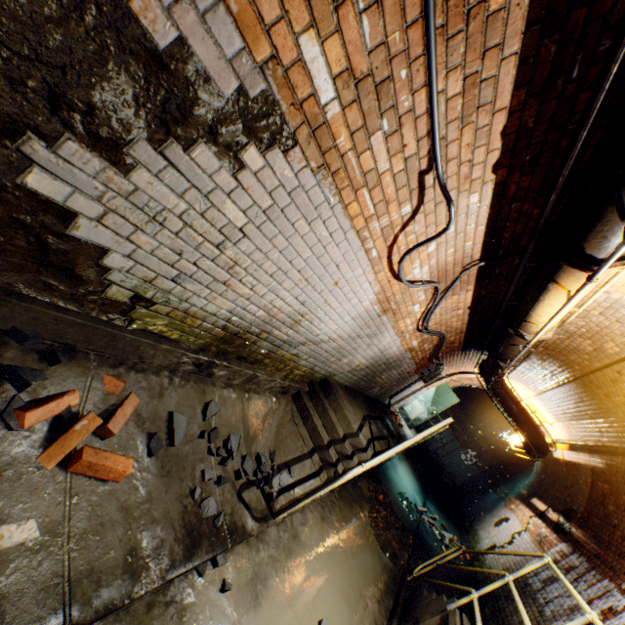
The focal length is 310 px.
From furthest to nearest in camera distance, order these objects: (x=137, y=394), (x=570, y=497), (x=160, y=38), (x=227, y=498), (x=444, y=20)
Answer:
(x=570, y=497) → (x=227, y=498) → (x=137, y=394) → (x=444, y=20) → (x=160, y=38)

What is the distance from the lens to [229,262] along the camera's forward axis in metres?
2.11

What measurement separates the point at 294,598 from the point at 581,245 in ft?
12.8

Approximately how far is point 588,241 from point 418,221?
1140 mm

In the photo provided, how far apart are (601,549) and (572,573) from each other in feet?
2.29

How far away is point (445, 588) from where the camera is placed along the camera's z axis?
6430mm

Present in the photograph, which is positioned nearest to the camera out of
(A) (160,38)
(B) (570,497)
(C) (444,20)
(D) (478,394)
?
(A) (160,38)

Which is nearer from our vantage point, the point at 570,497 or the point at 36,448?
the point at 36,448

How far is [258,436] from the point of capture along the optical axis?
143 inches

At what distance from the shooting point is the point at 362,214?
2.30 metres

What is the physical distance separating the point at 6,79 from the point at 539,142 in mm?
2792

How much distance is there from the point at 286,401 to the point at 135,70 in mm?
3863

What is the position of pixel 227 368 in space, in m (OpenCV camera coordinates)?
(-0.84, 0.55, 3.07)

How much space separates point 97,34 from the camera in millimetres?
1026

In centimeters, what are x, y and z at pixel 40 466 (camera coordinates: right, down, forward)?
(-144, 81, 165)

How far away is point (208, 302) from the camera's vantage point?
2.34 m

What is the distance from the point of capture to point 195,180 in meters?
1.56

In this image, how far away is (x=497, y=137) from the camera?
6.75ft

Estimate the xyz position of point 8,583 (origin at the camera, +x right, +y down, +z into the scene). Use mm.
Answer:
(-1330, 1185, 1366)

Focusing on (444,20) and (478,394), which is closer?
(444,20)

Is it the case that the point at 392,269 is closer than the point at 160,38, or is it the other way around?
the point at 160,38

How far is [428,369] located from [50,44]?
8.69m

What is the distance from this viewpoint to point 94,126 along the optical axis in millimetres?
1213
